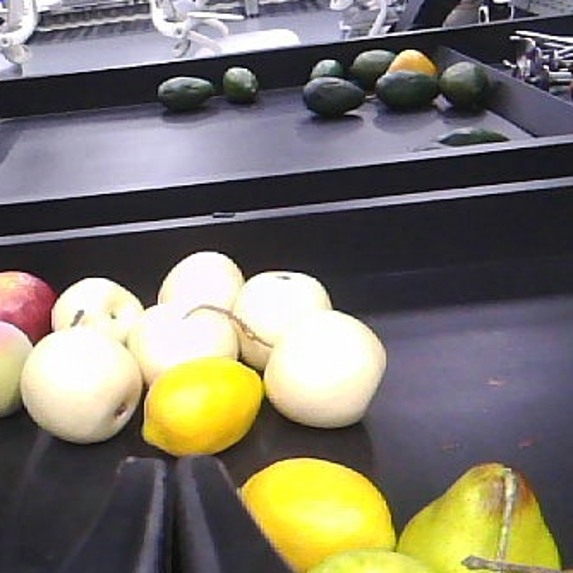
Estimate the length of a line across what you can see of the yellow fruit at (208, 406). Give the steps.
True size ≈ 7.9 cm
Endpoints: (144, 406), (259, 406)
Size in pixels = 259 − 144 = 115 px
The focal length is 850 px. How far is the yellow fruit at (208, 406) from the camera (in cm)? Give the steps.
Distance = focal length × true size / size in pixels = 850 × 7.9 / 115 = 58.4 cm
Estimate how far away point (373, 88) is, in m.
1.45
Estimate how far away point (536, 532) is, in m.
0.40
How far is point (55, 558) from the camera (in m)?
0.51
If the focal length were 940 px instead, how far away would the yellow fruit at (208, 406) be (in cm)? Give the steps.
Distance = focal length × true size / size in pixels = 940 × 7.9 / 115 = 64.6 cm
